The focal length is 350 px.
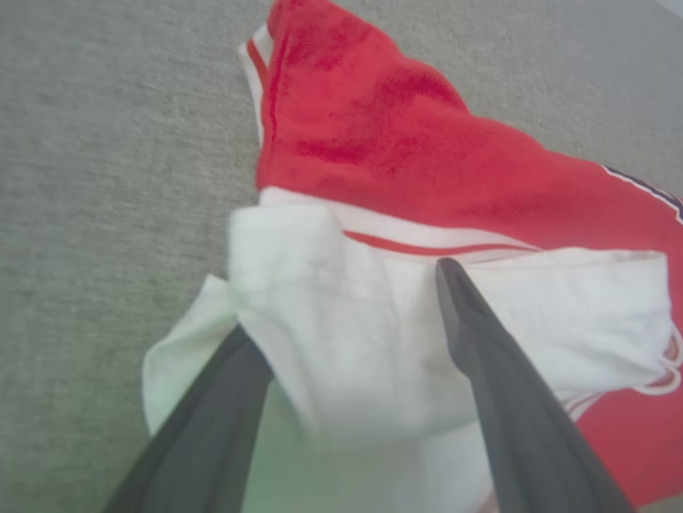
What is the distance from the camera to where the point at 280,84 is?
12.5 centimetres

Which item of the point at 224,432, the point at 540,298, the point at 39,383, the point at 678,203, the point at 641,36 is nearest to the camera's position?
the point at 224,432

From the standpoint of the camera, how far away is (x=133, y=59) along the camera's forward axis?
0.405 feet

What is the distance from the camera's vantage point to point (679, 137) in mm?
206

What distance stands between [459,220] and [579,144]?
102 mm

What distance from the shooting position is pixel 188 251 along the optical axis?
11.2 cm

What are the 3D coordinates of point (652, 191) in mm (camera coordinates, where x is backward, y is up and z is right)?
(-160, 34, 161)

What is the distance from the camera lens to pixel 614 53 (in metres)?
0.214

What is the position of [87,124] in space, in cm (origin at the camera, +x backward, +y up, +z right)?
(-11.4, 4.1, -7.9)

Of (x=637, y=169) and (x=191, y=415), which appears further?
(x=637, y=169)

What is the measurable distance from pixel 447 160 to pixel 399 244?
4.0 cm

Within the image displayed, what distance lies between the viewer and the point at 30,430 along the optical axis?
9.5 cm

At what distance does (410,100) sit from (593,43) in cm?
18.4

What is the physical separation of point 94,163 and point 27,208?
21 mm

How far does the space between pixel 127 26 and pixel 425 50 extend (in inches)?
4.89

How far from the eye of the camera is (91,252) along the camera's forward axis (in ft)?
0.346

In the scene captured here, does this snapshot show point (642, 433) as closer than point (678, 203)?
Yes

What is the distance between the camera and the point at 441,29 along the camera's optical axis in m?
0.171

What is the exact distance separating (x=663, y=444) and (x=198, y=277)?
8.26 inches

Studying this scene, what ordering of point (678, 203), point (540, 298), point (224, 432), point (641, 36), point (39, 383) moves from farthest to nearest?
point (641, 36) > point (678, 203) > point (540, 298) > point (39, 383) > point (224, 432)

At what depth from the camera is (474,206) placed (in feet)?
0.450

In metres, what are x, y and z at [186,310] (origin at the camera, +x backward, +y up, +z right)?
(-0.109, -0.016, -0.045)

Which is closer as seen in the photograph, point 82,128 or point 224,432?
point 224,432
